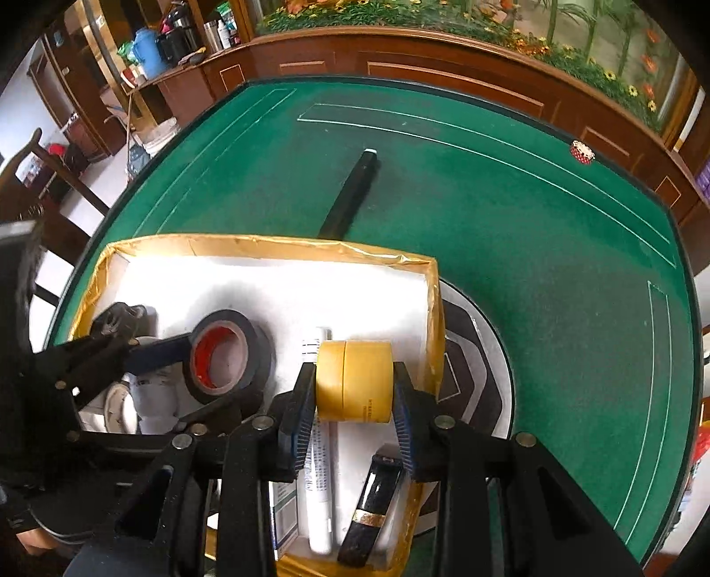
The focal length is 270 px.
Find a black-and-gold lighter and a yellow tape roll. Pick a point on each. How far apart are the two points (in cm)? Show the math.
Black-and-gold lighter: at (369, 510), depth ≈ 11.1 cm
Yellow tape roll: at (355, 380), depth ≈ 10.5 cm
Difference in the image plane ≈ 7.9 cm
Depth difference = 11.1 − 10.5 = 0.6 cm
Total distance = √(difference in the image plane² + depth difference²) = √(7.9² + 0.6²) = 7.9 cm
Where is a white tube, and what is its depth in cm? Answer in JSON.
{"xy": [320, 466], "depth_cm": 13.0}
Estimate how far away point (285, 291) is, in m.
0.17
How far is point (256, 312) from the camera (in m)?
0.17
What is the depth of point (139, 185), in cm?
28.1
